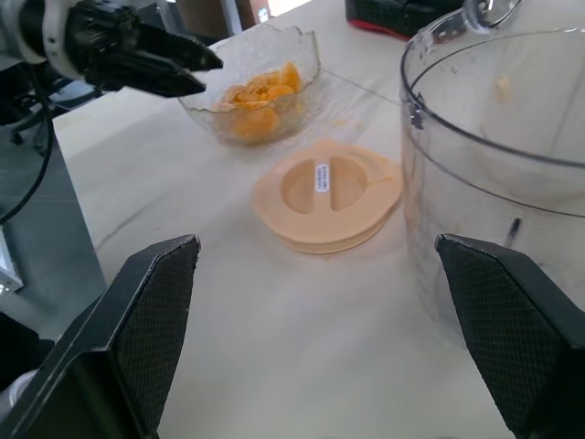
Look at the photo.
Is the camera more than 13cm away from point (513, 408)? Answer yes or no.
No.
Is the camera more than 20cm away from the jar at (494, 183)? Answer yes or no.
No.
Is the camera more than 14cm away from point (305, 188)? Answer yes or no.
Yes.
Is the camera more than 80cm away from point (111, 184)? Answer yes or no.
No.
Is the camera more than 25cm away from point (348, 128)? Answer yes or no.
Yes.
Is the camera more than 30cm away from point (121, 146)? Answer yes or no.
Yes.
